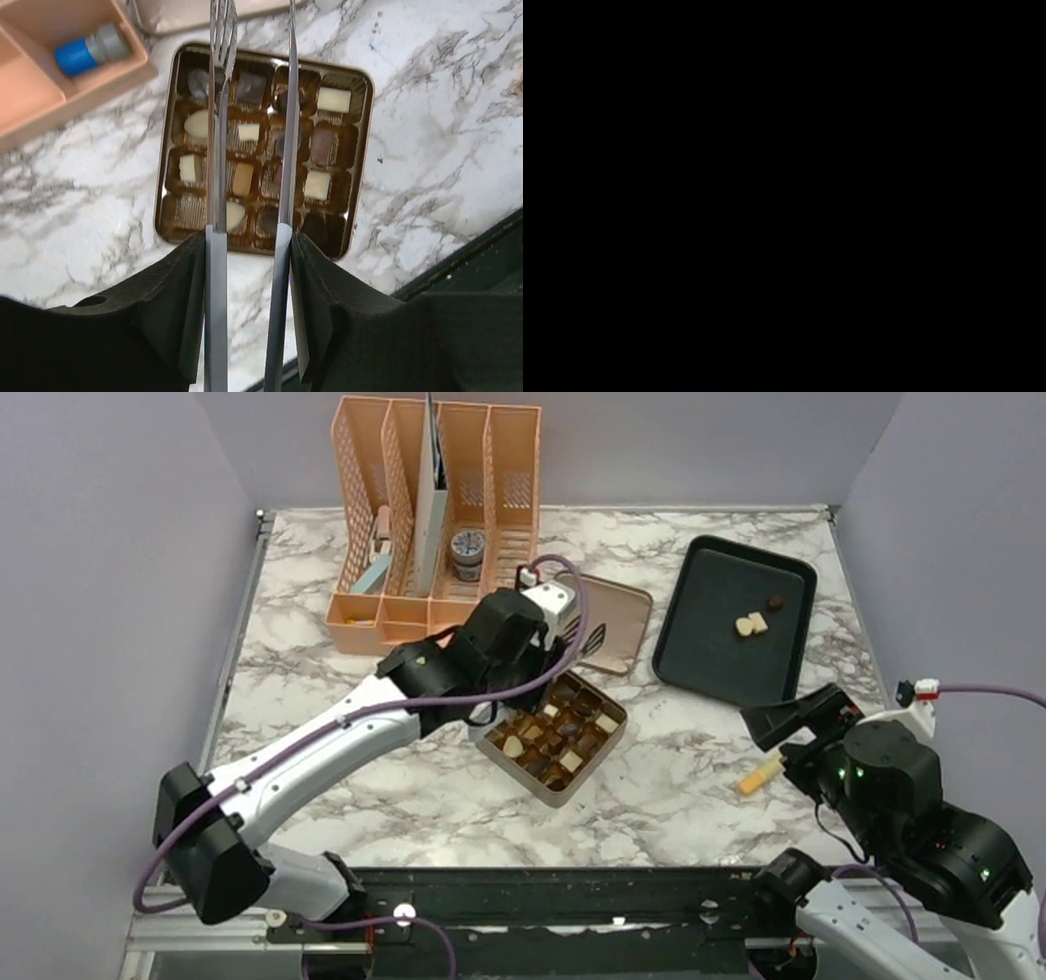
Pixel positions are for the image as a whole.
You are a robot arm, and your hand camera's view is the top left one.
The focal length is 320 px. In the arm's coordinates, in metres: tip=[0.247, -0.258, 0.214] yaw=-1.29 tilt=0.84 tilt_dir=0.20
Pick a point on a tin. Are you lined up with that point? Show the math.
Tin: pixel (365, 139)
Spot straight below the gripper: (242, 211)
Gap right in the image ≈ 0.112 m
Gap up in the image ≈ 0.069 m
Image right, in the arm's axes = (cos(yaw), sin(yaw)) = (cos(-1.29), sin(-1.29)) = (0.277, -0.961)
Image up, in the arm's axes = (-sin(yaw), cos(yaw)) = (0.961, 0.277)
Move = gap right * image right + gap up * image up = 0.112 * (0.277, -0.961) + 0.069 * (0.961, 0.277) = (0.097, -0.089) m
Goal = tip + move = (0.247, -0.258) + (0.097, -0.089) = (0.344, -0.347) m
Length of the move = sqrt(0.097^2 + (-0.089)^2) = 0.132 m
Lined up (within 0.02 m)? 0.132 >= 0.02, so no
